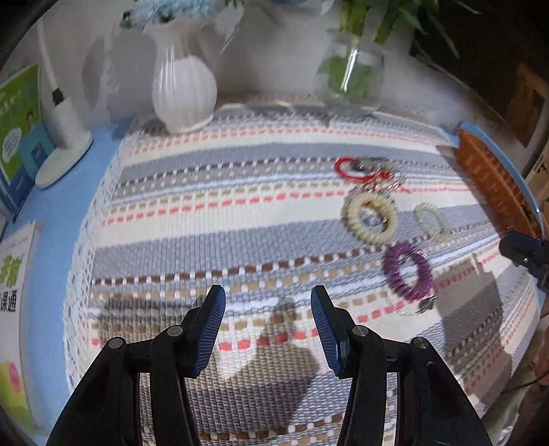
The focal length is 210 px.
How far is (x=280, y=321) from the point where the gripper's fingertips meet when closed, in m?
0.03

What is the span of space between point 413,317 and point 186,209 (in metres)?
0.23

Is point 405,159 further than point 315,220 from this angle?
Yes

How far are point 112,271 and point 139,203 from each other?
7.8cm

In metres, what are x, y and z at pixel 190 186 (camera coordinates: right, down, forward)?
(-0.082, -0.050, 0.206)

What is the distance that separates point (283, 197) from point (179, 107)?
182 mm

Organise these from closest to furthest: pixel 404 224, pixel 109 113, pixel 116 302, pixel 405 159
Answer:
pixel 116 302 < pixel 404 224 < pixel 405 159 < pixel 109 113

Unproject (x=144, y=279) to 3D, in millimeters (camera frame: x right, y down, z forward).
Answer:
(-103, 37, 150)

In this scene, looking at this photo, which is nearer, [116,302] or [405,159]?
[116,302]

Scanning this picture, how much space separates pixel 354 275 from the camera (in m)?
0.16

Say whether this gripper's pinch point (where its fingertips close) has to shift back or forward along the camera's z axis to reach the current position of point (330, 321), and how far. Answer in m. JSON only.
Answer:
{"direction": "back", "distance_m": 0.047}

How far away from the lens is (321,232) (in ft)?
0.60

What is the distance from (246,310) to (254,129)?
0.782 ft

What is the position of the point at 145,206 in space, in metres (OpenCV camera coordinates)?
(-0.128, -0.029, 0.190)

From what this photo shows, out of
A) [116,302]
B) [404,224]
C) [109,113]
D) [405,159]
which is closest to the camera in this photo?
[116,302]

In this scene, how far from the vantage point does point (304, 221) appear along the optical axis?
18.8cm

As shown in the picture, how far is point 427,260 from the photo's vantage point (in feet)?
0.55

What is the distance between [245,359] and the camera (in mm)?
125

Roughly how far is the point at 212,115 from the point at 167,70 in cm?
10.9

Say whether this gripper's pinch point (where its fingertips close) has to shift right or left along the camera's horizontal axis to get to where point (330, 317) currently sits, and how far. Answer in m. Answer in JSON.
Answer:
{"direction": "right", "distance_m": 0.027}

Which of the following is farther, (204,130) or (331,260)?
(204,130)

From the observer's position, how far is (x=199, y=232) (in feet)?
0.58

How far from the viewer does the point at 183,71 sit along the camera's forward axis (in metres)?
0.18

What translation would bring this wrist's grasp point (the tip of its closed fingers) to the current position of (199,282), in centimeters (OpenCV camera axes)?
(-5.4, 0.2, 2.2)

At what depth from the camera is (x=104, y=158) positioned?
0.24m

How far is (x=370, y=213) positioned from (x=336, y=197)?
38mm

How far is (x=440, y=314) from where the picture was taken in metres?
0.14
